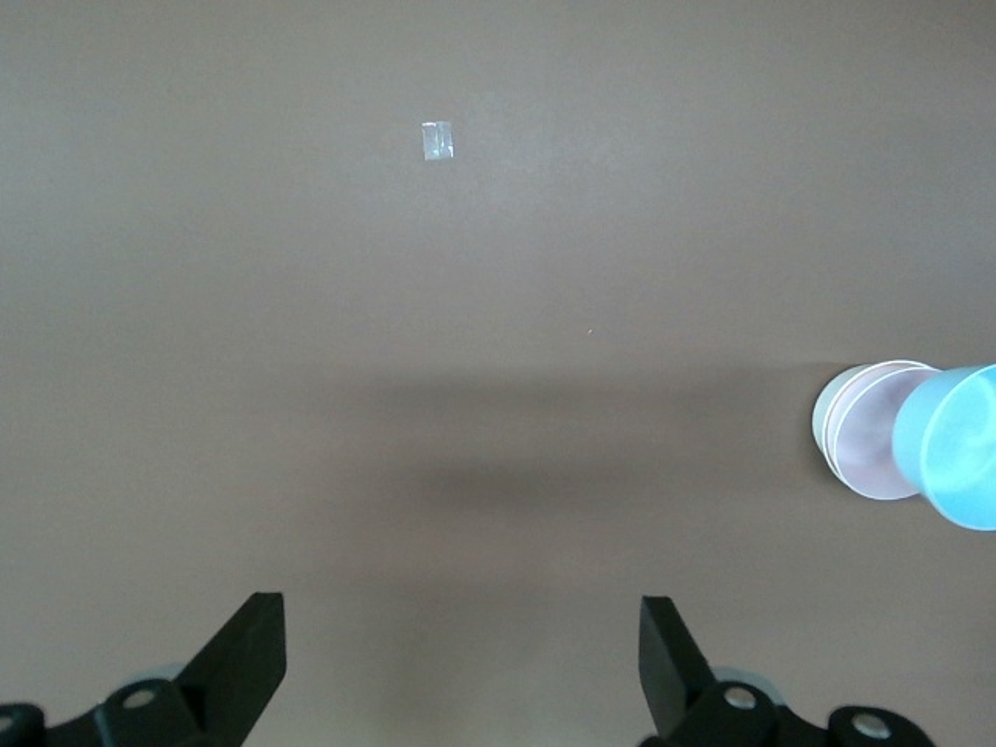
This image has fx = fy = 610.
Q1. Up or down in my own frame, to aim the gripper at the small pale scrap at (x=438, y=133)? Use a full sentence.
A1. In gripper coordinates, pointing straight at the small pale scrap at (x=438, y=133) requires the gripper to move up.

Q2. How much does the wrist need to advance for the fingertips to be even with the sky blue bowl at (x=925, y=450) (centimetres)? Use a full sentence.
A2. The along-axis distance from the fingertips to the sky blue bowl at (x=925, y=450) works out to 22.1cm.

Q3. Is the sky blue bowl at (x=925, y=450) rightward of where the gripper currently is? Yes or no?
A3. yes

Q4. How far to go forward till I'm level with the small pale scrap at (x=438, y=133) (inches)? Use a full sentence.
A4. To be level with the small pale scrap at (x=438, y=133), the gripper must still advance 14.4in.

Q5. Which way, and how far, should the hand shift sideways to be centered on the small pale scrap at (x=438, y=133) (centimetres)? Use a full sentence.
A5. The off-center distance of the small pale scrap at (x=438, y=133) from the gripper centerline is 4.5cm left.

